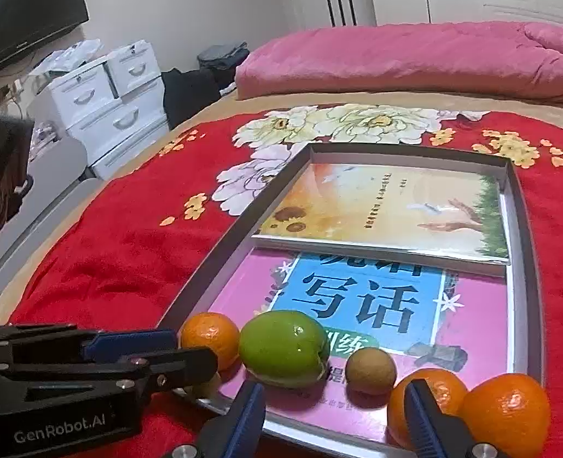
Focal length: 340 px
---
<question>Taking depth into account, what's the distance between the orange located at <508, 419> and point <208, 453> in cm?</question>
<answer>10.2</answer>
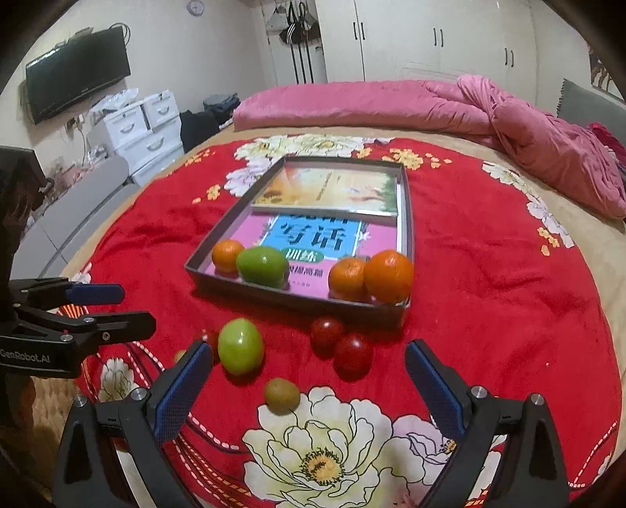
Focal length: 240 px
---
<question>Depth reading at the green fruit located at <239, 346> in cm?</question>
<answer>18.0</answer>
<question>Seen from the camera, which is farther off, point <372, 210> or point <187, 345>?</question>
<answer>point <372, 210></answer>
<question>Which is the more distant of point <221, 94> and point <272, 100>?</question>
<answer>point <221, 94></answer>
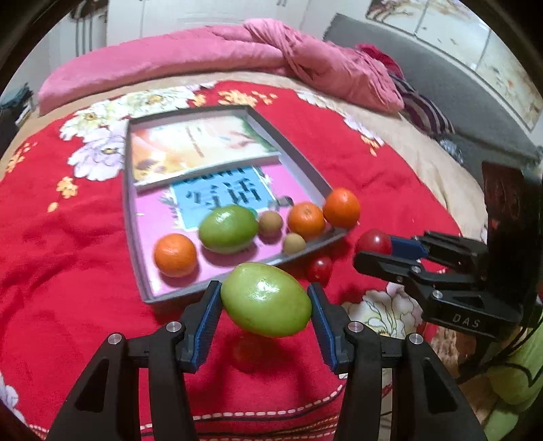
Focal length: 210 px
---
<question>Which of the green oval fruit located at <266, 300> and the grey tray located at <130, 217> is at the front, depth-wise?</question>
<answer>green oval fruit</answer>
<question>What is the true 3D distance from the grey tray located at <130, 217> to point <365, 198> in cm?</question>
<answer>32.2</answer>
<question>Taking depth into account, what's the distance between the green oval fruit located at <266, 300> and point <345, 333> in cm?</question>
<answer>4.0</answer>
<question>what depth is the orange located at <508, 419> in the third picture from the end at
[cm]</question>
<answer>8.4</answer>
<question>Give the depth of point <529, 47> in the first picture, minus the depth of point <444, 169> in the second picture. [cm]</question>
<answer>14.5</answer>
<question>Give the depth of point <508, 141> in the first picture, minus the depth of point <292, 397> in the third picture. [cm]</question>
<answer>19.6</answer>
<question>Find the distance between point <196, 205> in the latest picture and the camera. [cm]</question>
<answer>22.2</answer>
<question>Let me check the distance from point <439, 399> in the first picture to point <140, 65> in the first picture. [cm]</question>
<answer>167.3</answer>
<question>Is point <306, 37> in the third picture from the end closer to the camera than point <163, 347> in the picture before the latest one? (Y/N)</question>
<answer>N</answer>
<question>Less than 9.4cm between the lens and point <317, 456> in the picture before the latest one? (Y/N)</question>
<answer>N</answer>
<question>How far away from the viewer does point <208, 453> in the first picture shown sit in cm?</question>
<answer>7.1</answer>
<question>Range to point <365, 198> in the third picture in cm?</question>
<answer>30.6</answer>
